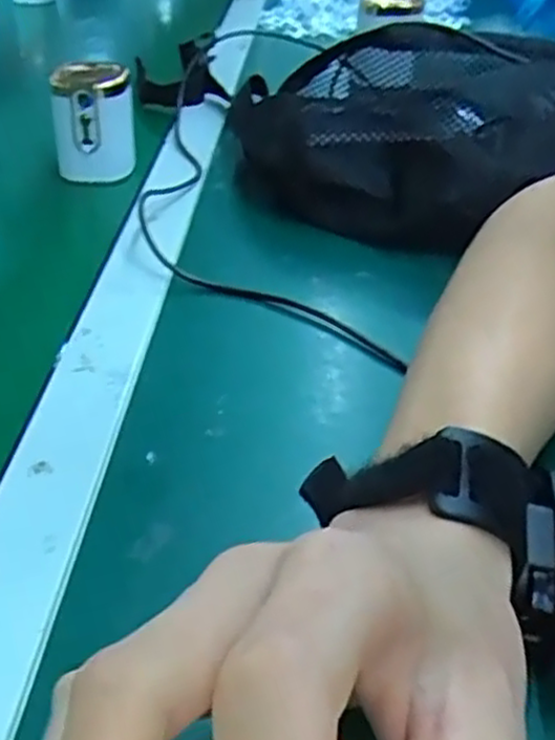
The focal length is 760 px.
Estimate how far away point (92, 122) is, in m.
0.534
